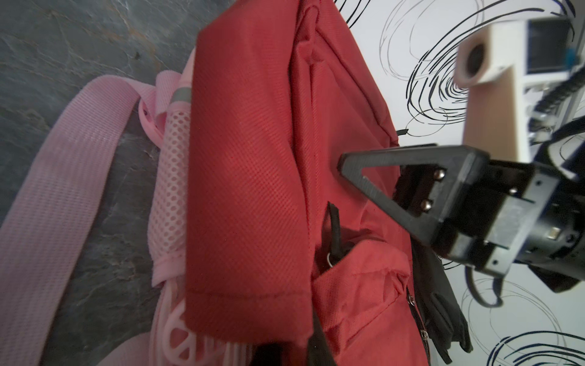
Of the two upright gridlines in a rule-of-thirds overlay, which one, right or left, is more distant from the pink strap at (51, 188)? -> right
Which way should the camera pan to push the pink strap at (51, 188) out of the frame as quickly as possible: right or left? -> right
